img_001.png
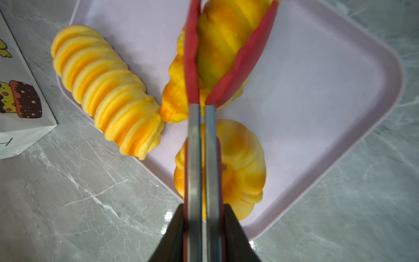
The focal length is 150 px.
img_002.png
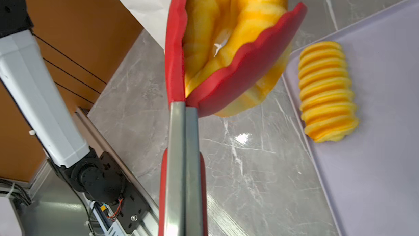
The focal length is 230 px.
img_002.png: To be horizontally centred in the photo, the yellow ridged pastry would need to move left.
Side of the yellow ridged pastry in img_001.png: left.
